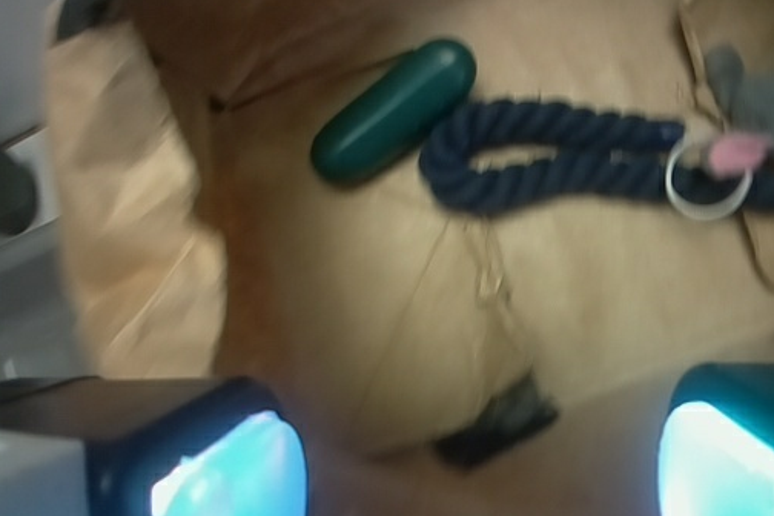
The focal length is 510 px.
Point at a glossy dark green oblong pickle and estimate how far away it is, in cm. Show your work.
Position in the image: (423, 88)
Edges: (323, 176), (469, 49)
Size in the image = √((469 - 323)² + (176 - 49)²) = 194 px
Physical size ≈ 7.3 cm
Distance from the camera = focal length × physical size / size in the image = 510 × 7.3 / 194 = 19.2 cm
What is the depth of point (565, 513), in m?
0.196
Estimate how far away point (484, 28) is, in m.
0.210
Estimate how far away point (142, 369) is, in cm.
9.4
